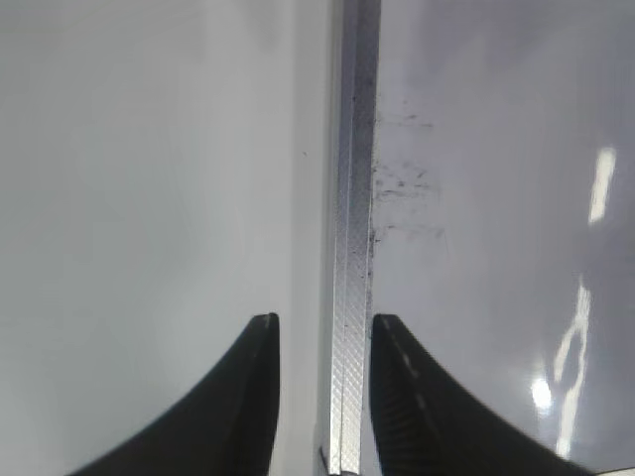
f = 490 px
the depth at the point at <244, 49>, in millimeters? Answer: 209 mm
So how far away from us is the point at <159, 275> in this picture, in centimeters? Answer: 22.2 cm
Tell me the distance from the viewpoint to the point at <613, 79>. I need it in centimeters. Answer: 24.4 cm
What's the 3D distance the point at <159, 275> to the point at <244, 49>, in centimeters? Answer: 10.7 cm
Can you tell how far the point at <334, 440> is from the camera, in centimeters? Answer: 25.6 cm
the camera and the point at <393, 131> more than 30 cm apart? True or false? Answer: false
